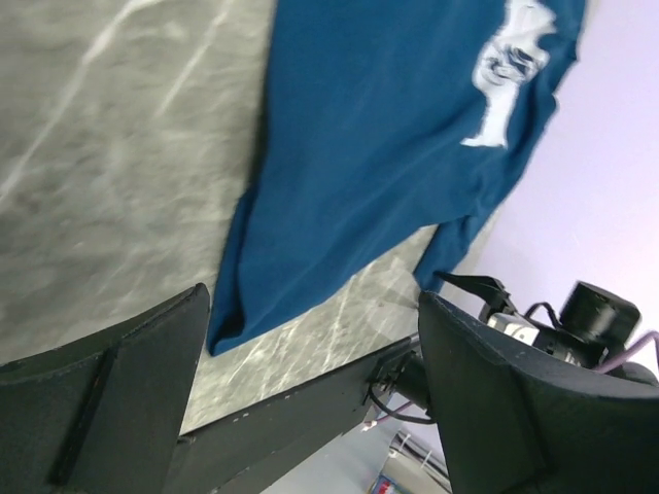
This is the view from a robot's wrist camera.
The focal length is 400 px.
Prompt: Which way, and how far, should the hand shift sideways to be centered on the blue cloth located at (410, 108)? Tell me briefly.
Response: Looks like 62 millimeters to the right.

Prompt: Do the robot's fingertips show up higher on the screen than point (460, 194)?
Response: No.

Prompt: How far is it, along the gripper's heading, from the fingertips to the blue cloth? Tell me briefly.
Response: The blue cloth is 177 millimeters ahead.

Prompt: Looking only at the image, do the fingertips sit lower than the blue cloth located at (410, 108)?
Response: Yes.

